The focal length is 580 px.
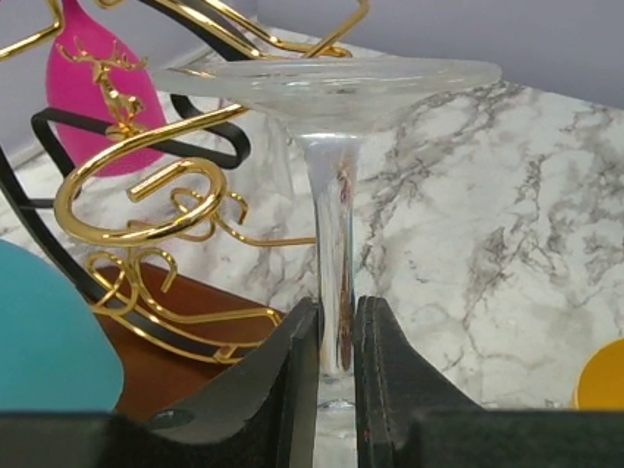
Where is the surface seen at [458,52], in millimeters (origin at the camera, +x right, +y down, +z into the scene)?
(213, -264, 818)

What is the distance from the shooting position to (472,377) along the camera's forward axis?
420 millimetres

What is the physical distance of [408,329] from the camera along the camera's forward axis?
0.457 m

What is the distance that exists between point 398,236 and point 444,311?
3.85 inches

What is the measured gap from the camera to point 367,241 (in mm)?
539

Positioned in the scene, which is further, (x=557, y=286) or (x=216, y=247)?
(x=216, y=247)

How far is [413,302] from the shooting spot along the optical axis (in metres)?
0.479

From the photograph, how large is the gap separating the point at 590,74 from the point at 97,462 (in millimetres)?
827

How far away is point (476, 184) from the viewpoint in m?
0.596

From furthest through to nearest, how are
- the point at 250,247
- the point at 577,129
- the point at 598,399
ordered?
the point at 577,129, the point at 250,247, the point at 598,399

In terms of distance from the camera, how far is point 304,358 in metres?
0.108

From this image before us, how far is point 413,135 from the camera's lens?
0.671 m

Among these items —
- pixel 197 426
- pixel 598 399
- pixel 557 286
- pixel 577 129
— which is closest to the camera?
pixel 197 426

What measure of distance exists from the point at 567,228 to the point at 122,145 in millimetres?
468

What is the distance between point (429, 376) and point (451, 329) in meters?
0.379

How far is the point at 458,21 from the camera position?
2.599ft

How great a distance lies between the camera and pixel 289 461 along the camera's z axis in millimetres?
87

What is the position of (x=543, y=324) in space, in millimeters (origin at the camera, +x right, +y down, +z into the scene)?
(189, 74, 452)

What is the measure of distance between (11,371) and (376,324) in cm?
19.4

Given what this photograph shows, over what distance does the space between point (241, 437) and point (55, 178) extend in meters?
0.643

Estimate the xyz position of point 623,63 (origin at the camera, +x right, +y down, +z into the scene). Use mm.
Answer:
(400, -219, 702)

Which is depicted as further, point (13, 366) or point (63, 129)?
point (63, 129)

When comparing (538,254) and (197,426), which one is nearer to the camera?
(197,426)
